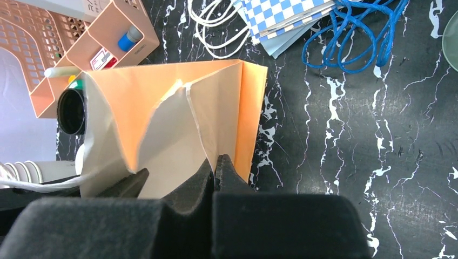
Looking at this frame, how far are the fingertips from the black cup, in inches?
About 17.6 inches.
